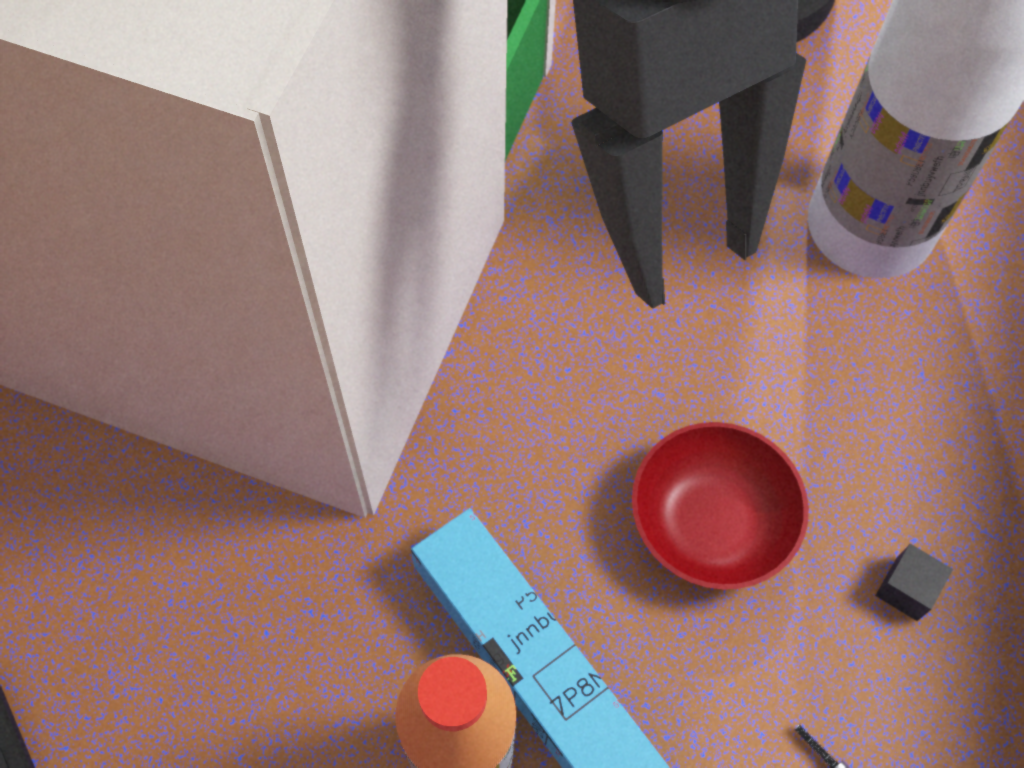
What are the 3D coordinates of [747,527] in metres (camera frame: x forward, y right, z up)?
(0.771, 0.143, -0.087)

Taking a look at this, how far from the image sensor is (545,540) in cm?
77.0

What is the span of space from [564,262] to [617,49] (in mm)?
371

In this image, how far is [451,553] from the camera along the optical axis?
727mm

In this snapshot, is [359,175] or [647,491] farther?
[647,491]

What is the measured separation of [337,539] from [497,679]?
20.1 cm

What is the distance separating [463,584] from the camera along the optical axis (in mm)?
719

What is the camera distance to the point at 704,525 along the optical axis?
2.529 feet

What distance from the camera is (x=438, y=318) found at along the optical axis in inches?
30.20

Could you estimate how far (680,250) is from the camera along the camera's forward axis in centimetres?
85.7

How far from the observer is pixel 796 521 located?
75.1cm

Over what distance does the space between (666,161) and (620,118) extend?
0.388 m

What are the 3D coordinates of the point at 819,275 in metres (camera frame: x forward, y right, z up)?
(0.850, 0.206, 0.073)

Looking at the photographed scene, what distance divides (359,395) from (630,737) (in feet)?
0.774

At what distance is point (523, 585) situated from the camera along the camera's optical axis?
2.360ft

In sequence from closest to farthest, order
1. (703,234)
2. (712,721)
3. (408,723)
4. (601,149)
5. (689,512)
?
(601,149), (408,723), (712,721), (689,512), (703,234)

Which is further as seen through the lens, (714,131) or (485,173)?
(714,131)

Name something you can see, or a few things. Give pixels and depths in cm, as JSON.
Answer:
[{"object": "bolt", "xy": [820, 749], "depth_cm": 71.2}, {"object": "block", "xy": [914, 582], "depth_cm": 73.3}]
